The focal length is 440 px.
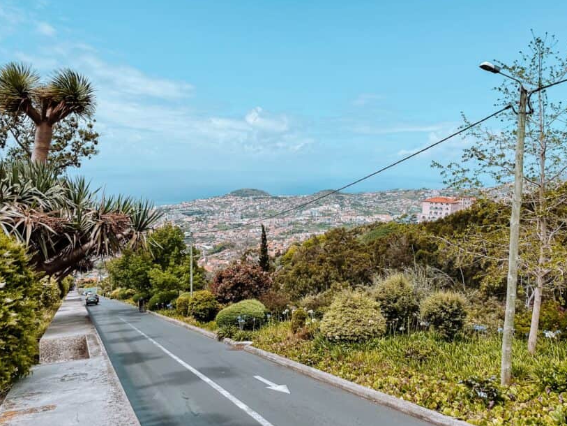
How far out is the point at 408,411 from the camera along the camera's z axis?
7.55 m

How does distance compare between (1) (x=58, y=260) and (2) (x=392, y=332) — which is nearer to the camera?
(1) (x=58, y=260)

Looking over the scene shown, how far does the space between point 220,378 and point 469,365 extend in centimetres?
556

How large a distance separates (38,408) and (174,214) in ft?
230

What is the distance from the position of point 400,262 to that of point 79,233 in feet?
60.3

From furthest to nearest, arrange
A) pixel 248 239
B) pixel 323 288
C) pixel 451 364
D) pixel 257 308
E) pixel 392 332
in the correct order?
1. pixel 248 239
2. pixel 323 288
3. pixel 257 308
4. pixel 392 332
5. pixel 451 364

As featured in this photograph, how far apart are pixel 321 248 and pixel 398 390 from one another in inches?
806

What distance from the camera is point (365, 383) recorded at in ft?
30.0

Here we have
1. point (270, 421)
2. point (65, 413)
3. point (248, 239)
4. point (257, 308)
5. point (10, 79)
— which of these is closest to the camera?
point (65, 413)

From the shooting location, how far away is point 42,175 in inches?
399

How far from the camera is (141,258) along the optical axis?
36288 mm

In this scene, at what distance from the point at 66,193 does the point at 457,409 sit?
961cm

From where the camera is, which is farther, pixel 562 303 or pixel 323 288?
pixel 323 288

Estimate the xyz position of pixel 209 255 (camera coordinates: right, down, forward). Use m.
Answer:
(-11.50, 6.58, 67.84)

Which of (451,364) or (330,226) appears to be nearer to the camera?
(451,364)

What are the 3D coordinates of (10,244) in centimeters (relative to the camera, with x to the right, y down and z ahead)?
(-390, 45, 618)

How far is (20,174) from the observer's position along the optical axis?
10052 mm

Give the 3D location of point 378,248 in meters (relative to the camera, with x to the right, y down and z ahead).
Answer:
(5.52, 2.10, 25.59)

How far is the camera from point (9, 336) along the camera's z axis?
18.5 feet

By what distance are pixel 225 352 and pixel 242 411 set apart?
278 inches

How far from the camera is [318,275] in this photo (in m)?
25.2

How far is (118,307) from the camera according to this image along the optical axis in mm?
44136

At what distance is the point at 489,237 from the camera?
10.5 metres
